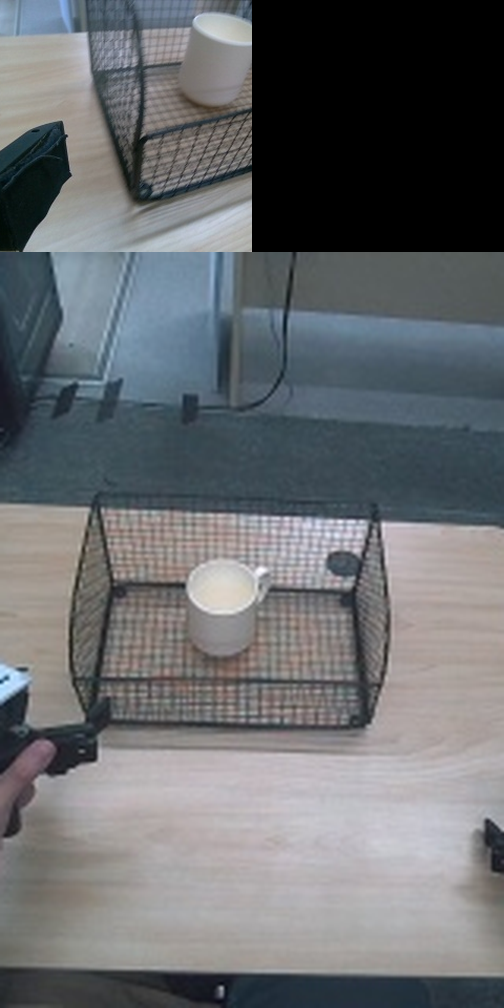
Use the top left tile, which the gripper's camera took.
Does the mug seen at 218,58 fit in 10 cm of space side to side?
Yes.
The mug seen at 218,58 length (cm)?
I make the mug seen at 218,58 about 11.9 cm.
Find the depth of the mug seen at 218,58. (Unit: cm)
Approximately 24.2 cm.
